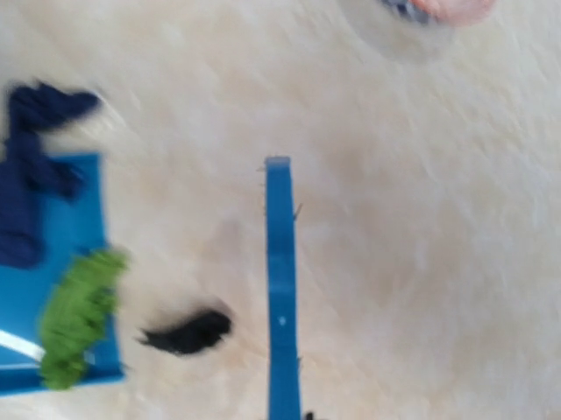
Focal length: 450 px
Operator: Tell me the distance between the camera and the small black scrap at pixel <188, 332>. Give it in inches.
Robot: 9.6 inches
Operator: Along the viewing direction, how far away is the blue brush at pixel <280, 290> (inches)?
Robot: 4.6 inches
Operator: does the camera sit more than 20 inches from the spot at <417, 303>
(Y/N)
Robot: N
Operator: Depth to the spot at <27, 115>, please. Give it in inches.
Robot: 8.7 inches
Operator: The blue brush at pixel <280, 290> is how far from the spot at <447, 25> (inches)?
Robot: 12.4 inches
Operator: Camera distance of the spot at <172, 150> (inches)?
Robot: 10.0 inches
